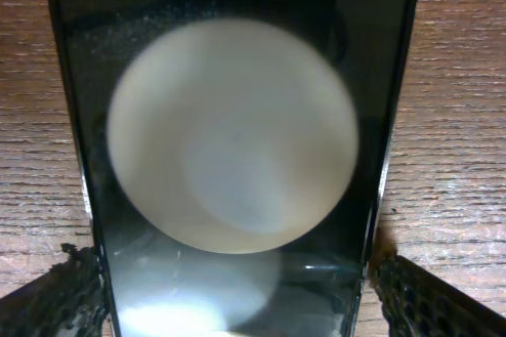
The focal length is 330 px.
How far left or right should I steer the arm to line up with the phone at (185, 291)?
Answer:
left: 17 millimeters
